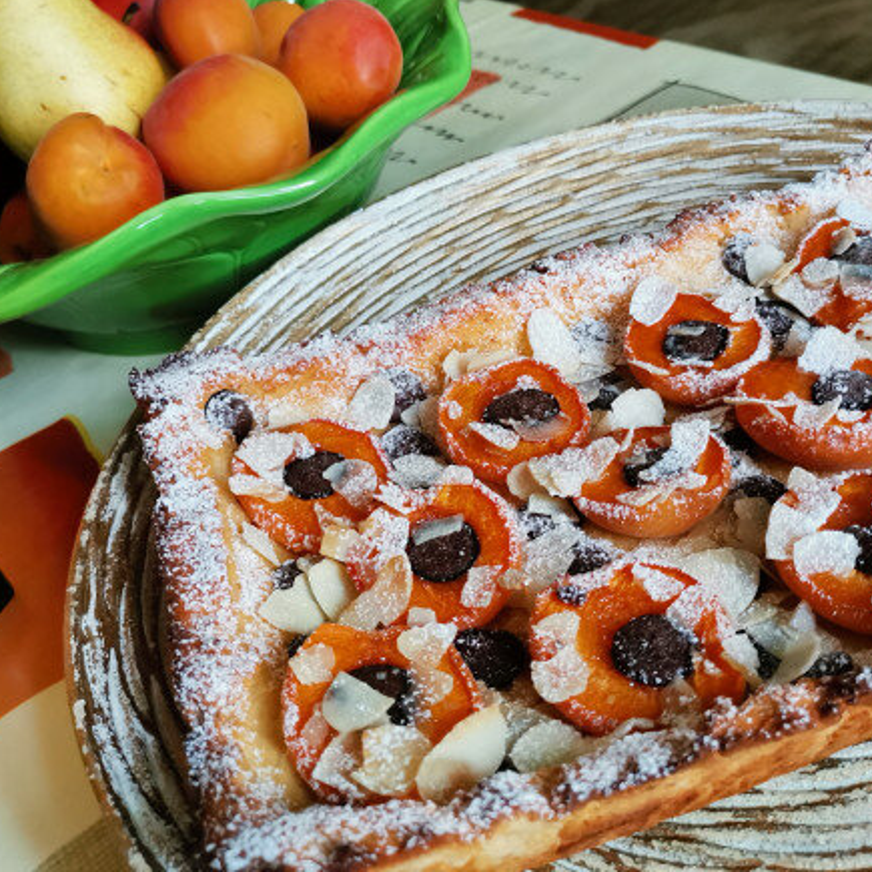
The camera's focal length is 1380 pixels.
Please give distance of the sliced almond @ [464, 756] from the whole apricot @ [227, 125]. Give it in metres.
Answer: About 0.190 metres
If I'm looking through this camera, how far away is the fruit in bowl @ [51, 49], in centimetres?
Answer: About 38.7 centimetres
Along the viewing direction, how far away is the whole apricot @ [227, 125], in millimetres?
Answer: About 375 millimetres
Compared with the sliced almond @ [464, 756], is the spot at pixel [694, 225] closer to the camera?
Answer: No
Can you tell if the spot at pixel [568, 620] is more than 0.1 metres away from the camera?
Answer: Yes
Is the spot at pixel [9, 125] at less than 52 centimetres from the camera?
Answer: Yes
